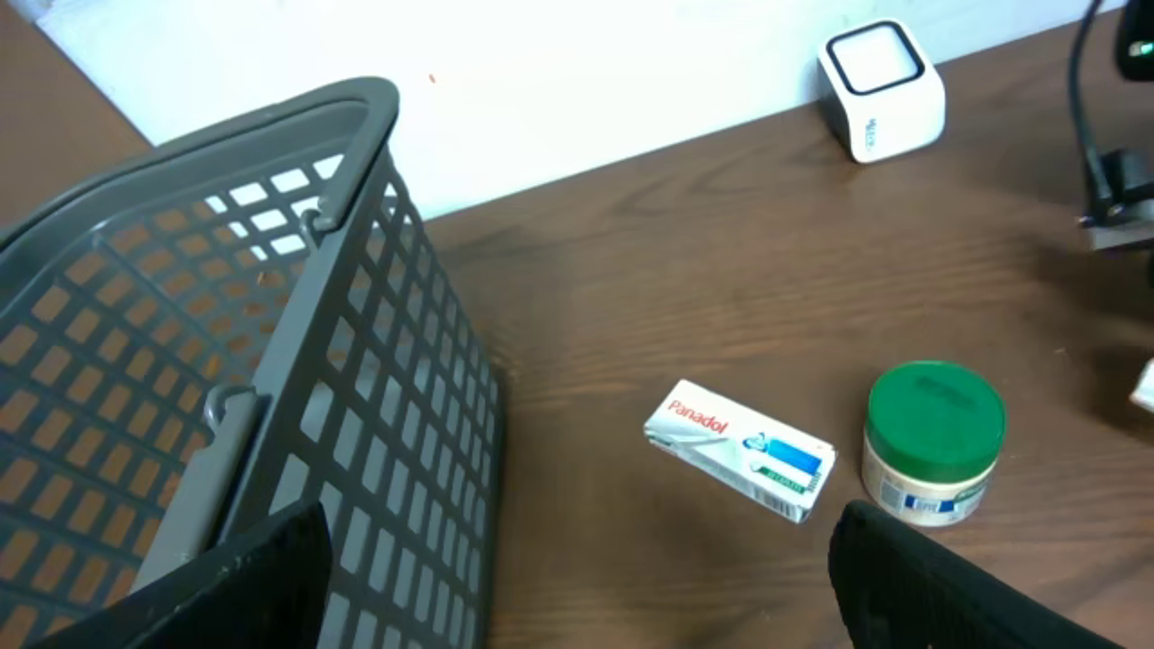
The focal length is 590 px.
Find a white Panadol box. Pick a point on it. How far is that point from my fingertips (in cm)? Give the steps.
Where the fingertips would meet: pixel (575, 531), depth ≈ 9.5 cm
White Panadol box: pixel (740, 444), depth ≈ 39.2 cm
Ahead = object depth - fingertip depth = 39.2 - 9.5 = 29.7 cm
Right of the fingertips ≈ 10.7 cm
Down from the fingertips ≈ 4.7 cm
Straight-line distance = √(ahead² + right² + down²) = √(29.7² + 10.7² + 4.7²) = 31.9 cm
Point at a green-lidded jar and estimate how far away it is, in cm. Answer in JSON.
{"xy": [934, 422], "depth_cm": 30.7}
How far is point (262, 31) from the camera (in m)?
0.59
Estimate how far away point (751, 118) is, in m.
0.69
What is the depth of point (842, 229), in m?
0.53
